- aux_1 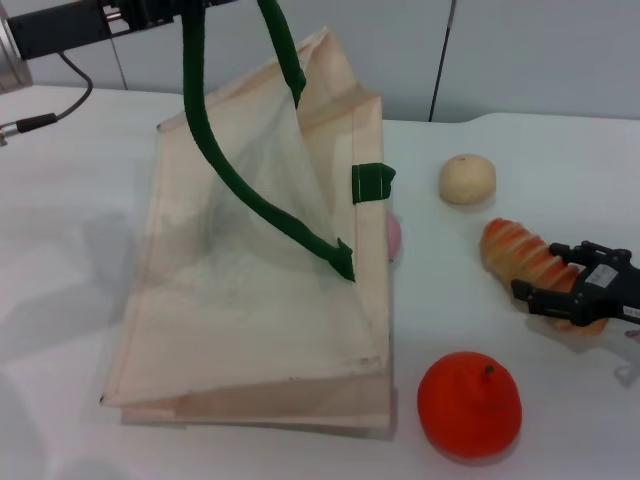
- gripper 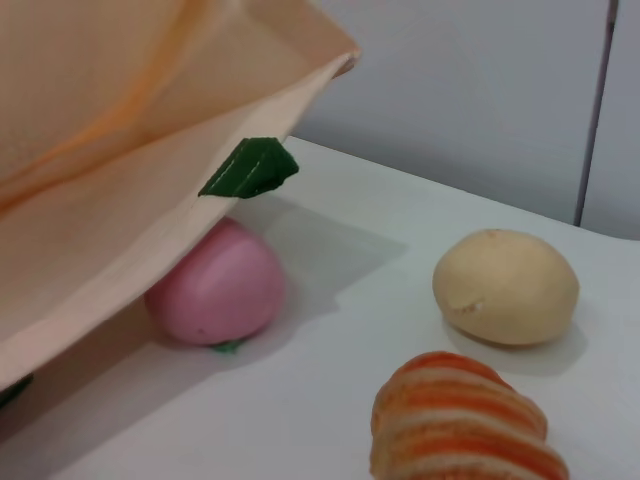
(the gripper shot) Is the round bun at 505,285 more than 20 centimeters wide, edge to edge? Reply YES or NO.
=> NO
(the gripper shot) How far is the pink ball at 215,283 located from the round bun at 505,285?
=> 12.6 centimeters
